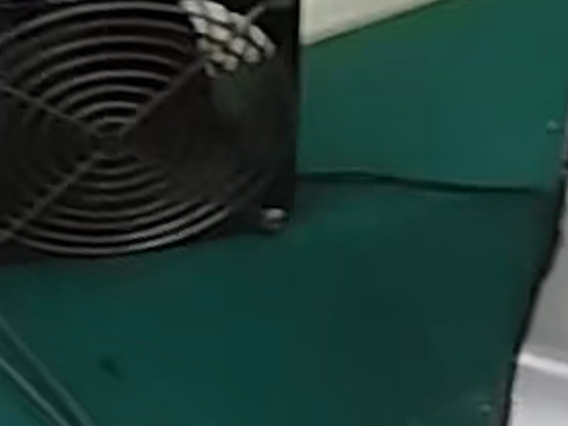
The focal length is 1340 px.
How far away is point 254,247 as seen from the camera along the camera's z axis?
46.7 cm

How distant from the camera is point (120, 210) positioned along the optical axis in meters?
0.441

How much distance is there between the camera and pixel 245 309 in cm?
45.6

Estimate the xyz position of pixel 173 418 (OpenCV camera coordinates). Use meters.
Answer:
(-0.036, 0.067, 0.434)

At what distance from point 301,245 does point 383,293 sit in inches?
1.32

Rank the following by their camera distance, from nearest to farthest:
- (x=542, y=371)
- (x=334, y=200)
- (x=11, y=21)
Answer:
(x=542, y=371), (x=11, y=21), (x=334, y=200)

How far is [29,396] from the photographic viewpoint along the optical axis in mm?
430

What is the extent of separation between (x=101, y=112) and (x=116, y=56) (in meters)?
0.021

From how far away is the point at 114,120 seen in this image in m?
0.413

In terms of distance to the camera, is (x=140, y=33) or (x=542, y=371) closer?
(x=542, y=371)

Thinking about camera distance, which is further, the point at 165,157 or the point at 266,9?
the point at 165,157

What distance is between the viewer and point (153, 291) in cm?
46.0

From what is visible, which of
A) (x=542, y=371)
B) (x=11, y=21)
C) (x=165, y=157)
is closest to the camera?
(x=542, y=371)

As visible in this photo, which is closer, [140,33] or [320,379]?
[140,33]

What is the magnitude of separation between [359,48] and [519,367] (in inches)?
7.66

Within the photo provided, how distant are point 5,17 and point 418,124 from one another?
0.187m

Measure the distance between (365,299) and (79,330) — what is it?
0.097 m

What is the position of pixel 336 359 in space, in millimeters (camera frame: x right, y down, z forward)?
(17, 48, 445)

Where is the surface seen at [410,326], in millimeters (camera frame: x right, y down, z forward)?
(41, 37, 447)

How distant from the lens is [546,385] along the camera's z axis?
1.121 feet

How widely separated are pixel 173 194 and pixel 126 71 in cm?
5.4

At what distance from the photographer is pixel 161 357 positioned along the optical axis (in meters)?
0.446

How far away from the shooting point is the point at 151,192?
0.436 metres
